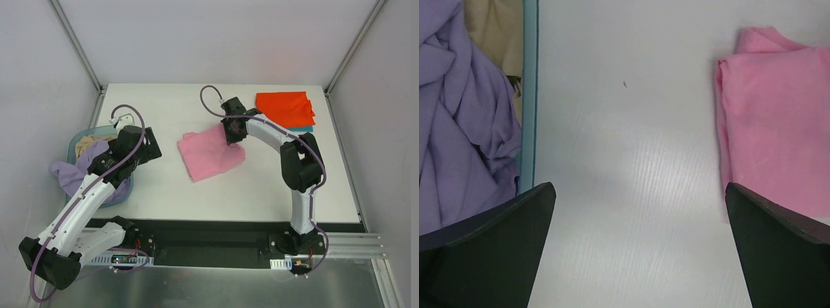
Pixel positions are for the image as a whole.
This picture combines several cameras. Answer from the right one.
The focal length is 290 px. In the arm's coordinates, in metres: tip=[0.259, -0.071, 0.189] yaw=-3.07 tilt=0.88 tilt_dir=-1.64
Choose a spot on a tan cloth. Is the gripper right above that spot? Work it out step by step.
Tan cloth: pixel (492, 18)
Where the gripper would land: (613, 167)
Offset right in the picture ≈ -0.115 m
Offset up in the picture ≈ 0.144 m
Picture right, in the arm's axes = (cos(yaw), sin(yaw)) = (cos(-3.07), sin(-3.07)) = (-0.997, -0.072)
Picture up, in the arm's axes = (-sin(yaw), cos(yaw)) = (0.072, -0.997)
Move = offset right × picture right + offset up × picture up = -0.115 × (-0.997, -0.072) + 0.144 × (0.072, -0.997) = (0.125, -0.135) m
Target = tip + move = (0.259, -0.071) + (0.125, -0.135) = (0.384, -0.206) m
Length of the move = √(0.125² + (-0.135)²) = 0.184 m
Lined up (within 0.02 m)? 0.184 ≥ 0.02, so no
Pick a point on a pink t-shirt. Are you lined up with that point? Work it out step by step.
Pink t-shirt: pixel (796, 144)
Where the gripper would land: (613, 167)
Offset right in the picture ≈ 0.215 m
Offset up in the picture ≈ 0.028 m
Picture right, in the arm's axes = (cos(yaw), sin(yaw)) = (cos(-3.07), sin(-3.07)) = (-0.997, -0.072)
Picture up, in the arm's axes = (-sin(yaw), cos(yaw)) = (0.072, -0.997)
Move = offset right × picture right + offset up × picture up = 0.215 × (-0.997, -0.072) + 0.028 × (0.072, -0.997) = (-0.212, -0.043) m
Target = tip + move = (0.259, -0.071) + (-0.212, -0.043) = (0.047, -0.114) m
Length of the move = √((-0.212)² + (-0.043)²) = 0.216 m
Lined up (within 0.02 m)? 0.216 ≥ 0.02, so no
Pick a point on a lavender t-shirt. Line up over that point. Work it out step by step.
Lavender t-shirt: pixel (447, 115)
Where the gripper would land: (613, 167)
Offset right in the picture ≈ -0.148 m
Offset up in the picture ≈ 0.050 m
Picture right, in the arm's axes = (cos(yaw), sin(yaw)) = (cos(-3.07), sin(-3.07)) = (-0.997, -0.072)
Picture up, in the arm's axes = (-sin(yaw), cos(yaw)) = (0.072, -0.997)
Move = offset right × picture right + offset up × picture up = -0.148 × (-0.997, -0.072) + 0.050 × (0.072, -0.997) = (0.151, -0.039) m
Target = tip + move = (0.259, -0.071) + (0.151, -0.039) = (0.410, -0.110) m
Length of the move = √(0.151² + (-0.039)²) = 0.156 m
Lined up before the move (within 0.02 m)? 0.156 ≥ 0.02, so no
